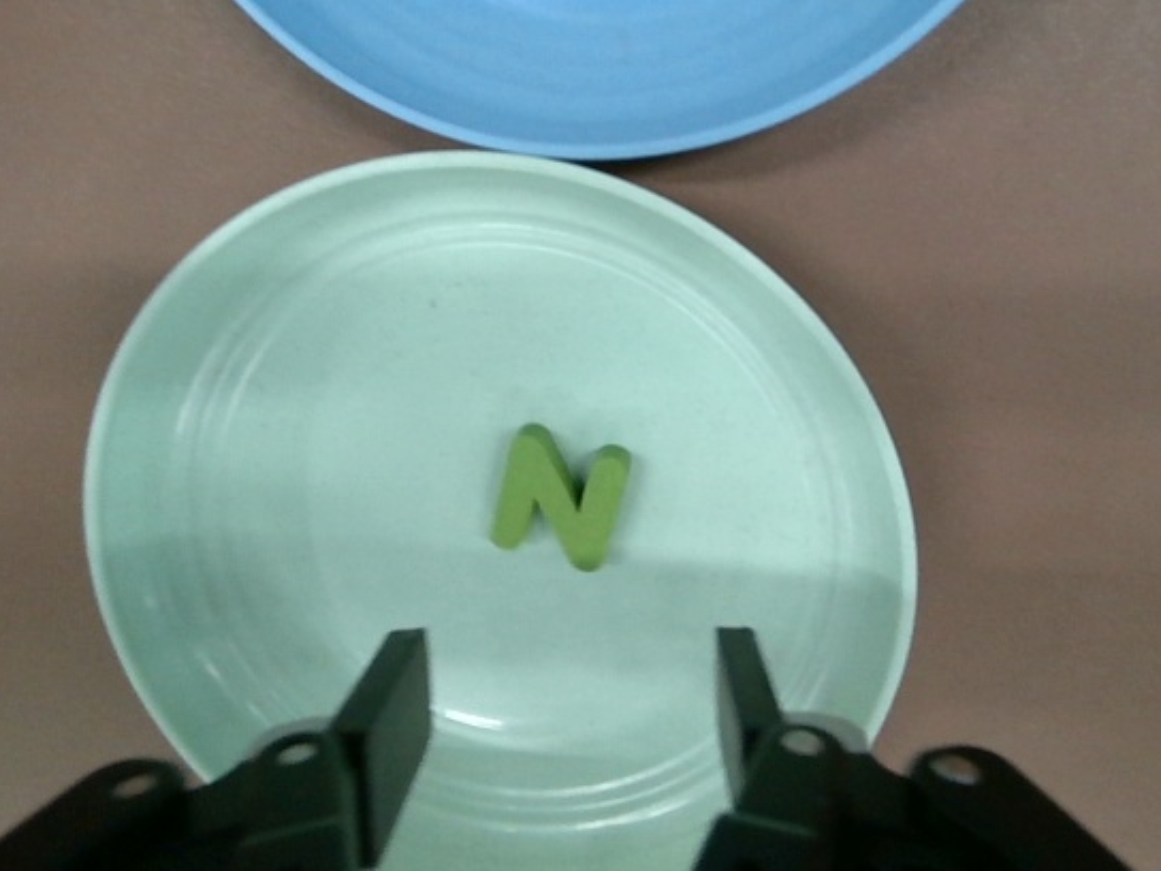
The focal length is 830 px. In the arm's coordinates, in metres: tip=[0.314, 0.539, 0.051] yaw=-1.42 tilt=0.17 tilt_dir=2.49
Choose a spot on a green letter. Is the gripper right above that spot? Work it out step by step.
Green letter: at (538, 481)
Going straight down, the gripper lands at: (599, 570)
Gap right in the image ≈ -0.015 m
Gap up in the image ≈ 0.022 m
Image right, in the arm's axes = (cos(yaw), sin(yaw)) = (cos(-1.42), sin(-1.42)) = (0.150, -0.989)
Image up, in the arm's axes = (-sin(yaw), cos(yaw)) = (0.989, 0.150)
Move = gap right · image right + gap up · image up = -0.015 · (0.150, -0.989) + 0.022 · (0.989, 0.150) = (0.020, 0.018) m
Goal = tip + move = (0.314, 0.539) + (0.020, 0.018) = (0.334, 0.557) m
Distance to move = √(0.020² + 0.018²) = 0.027 m
Lined up (within 0.02 m)? 0.027 ≥ 0.02, so no
